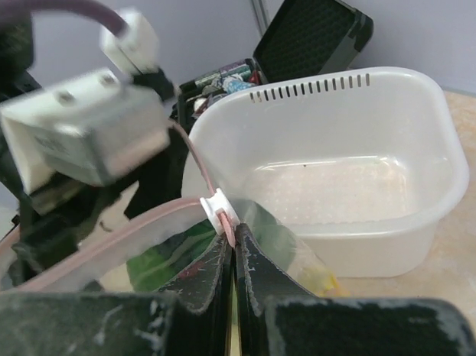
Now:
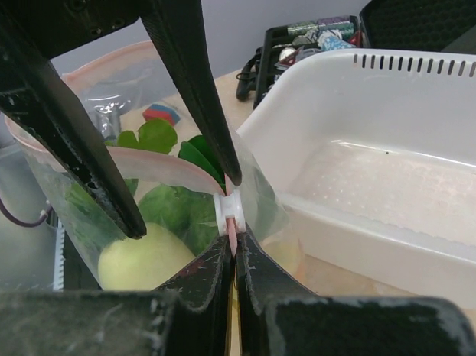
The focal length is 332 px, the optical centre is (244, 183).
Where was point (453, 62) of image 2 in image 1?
[326, 81]
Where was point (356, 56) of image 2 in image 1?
[251, 94]
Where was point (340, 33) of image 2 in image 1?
[240, 76]
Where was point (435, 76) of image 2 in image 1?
[317, 94]
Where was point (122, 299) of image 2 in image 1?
on the gripper
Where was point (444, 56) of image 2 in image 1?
[318, 77]
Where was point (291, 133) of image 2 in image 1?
[217, 172]
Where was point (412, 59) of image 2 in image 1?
[295, 86]
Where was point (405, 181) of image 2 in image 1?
[324, 185]
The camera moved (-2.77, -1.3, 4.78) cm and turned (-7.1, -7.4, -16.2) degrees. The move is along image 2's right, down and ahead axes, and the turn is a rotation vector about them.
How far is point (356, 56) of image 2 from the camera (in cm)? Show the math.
In image 1: (251, 94)
Lens distortion: small
With the camera's turn undone = (251, 94) rotated by (7.1, 7.4, 16.2) degrees = (327, 59)
Disparity in x = 327 − 356 = -29 px
Pixels from centre = 327 − 244 = 83 px
Depth = (focal length × move right − pixels from centre × move ahead) ÷ disparity = (332 × (-2.77) − 83 × 4.78) ÷ (-29) = (-919.64 − 396.74) ÷ (-29) = -1316.38 ÷ (-29) = 45.4 cm
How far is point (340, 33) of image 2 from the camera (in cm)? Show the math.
In image 1: (240, 76)
Lens distortion: small
With the camera's turn undone = (240, 76) rotated by (7.1, 7.4, 16.2) degrees = (321, 37)
Disparity in x = 321 − 340 = -19 px
Pixels from centre = 321 − 244 = 77 px
Depth = (focal length × move right − pixels from centre × move ahead) ÷ disparity = (332 × (-2.77) − 77 × 4.78) ÷ (-19) = (-919.64 − 368.06) ÷ (-19) = -1287.7 ÷ (-19) = 67.8 cm
